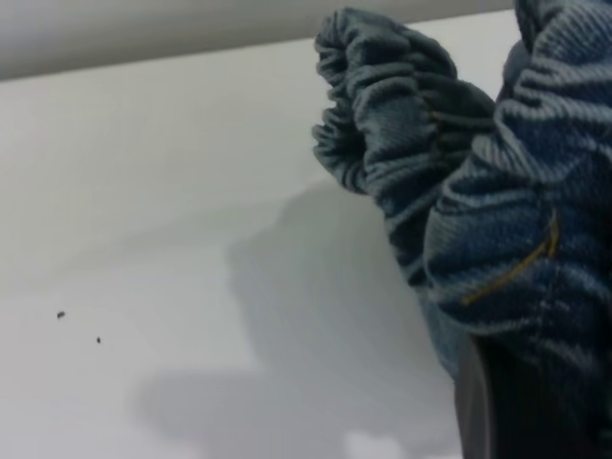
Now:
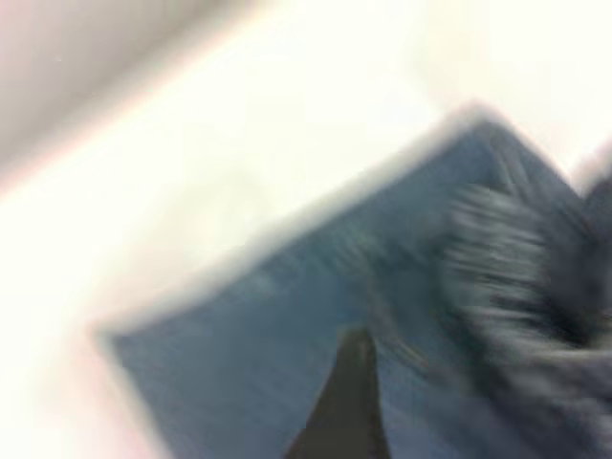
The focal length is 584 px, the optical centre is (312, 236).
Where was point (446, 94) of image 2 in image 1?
out of view
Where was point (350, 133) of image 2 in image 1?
out of view
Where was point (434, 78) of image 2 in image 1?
out of view
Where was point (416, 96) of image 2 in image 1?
out of view
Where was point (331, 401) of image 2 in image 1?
on the gripper
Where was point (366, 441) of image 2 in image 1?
on the gripper
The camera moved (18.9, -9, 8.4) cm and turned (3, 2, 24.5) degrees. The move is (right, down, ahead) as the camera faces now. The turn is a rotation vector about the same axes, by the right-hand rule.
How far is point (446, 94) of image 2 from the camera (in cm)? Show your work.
Match in image 1: out of view, so can't triangulate
Depth: about 46.3 cm
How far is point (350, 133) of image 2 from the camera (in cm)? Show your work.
Match in image 1: out of view, so can't triangulate
Depth: about 45.5 cm
